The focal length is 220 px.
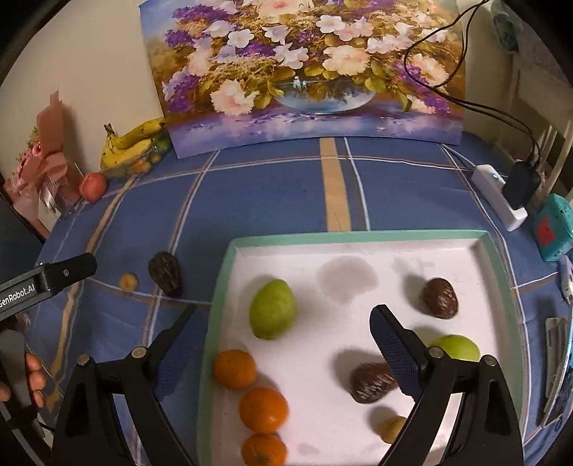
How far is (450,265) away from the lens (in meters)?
0.192

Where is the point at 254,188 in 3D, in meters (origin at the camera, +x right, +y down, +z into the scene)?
(-0.044, -0.081, 0.298)

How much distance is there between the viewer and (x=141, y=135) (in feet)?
1.193

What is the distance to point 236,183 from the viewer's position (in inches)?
12.24

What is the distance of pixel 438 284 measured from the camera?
0.520 feet

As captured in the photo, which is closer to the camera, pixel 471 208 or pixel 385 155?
pixel 471 208

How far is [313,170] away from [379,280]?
0.592ft

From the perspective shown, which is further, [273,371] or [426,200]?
[426,200]

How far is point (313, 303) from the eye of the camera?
19.9 cm

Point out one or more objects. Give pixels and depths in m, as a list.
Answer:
- green-rimmed tray (222, 287): 0.197 m
- oranges (263, 409): 0.125 m

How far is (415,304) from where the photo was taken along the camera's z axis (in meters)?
0.179

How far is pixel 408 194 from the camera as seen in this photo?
0.253 m

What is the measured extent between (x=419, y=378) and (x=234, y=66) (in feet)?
1.425

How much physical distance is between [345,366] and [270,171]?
0.892 ft

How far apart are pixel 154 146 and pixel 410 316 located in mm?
540

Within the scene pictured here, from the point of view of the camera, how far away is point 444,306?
0.150 metres

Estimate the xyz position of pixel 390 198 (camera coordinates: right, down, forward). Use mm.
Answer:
(133, -61, 252)
